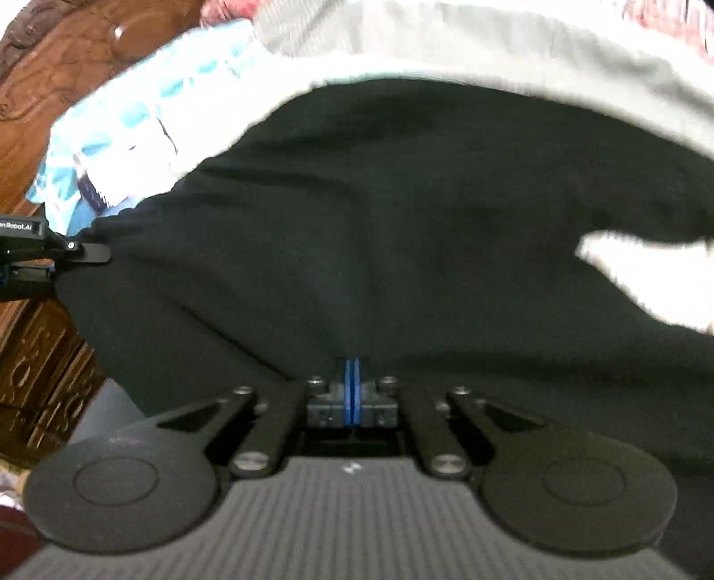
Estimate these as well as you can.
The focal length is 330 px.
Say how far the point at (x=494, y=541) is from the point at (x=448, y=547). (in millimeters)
About 7 mm.

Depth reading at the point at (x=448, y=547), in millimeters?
About 34 mm.

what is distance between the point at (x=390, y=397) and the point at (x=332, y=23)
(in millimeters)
About 925 mm.

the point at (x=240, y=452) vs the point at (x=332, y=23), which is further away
The point at (x=332, y=23).

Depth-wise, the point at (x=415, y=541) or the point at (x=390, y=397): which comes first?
The point at (x=415, y=541).

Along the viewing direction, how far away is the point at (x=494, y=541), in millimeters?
About 34 mm.

